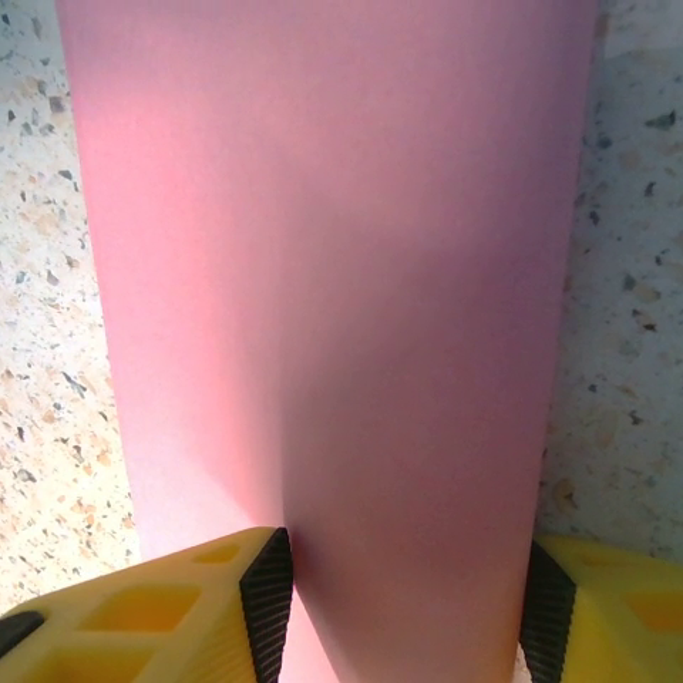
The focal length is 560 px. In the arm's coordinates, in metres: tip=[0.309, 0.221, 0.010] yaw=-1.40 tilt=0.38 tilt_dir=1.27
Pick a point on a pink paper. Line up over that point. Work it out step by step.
Pink paper: pixel (330, 185)
Where the gripper would land: (405, 554)
Offset right in the image ≈ -0.010 m
Offset up in the image ≈ 0.059 m
Image right, in the arm's axes = (cos(yaw), sin(yaw)) = (cos(-1.40), sin(-1.40)) = (0.170, -0.985)
Image up, in the arm's axes = (-sin(yaw), cos(yaw)) = (0.985, 0.170)
Move = offset right × image right + offset up × image up = -0.010 × (0.170, -0.985) + 0.059 × (0.985, 0.170) = (0.056, 0.020) m
Goal = tip + move = (0.309, 0.221) + (0.056, 0.020) = (0.365, 0.241) m
Distance to move = √(0.056² + 0.020²) = 0.059 m
Lined up to begin with (within 0.02 m)? 0.059 ≥ 0.02, so no
